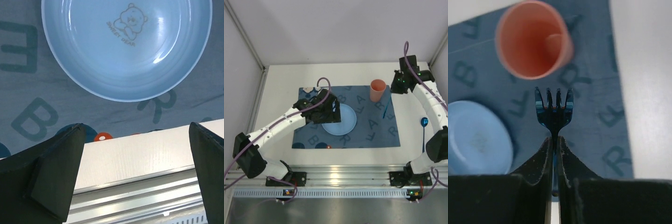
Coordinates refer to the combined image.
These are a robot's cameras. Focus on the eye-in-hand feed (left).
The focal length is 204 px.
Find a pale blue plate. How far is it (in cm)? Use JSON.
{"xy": [127, 34], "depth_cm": 26.1}
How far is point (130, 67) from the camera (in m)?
0.28
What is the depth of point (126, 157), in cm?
33.1
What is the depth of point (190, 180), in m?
0.38
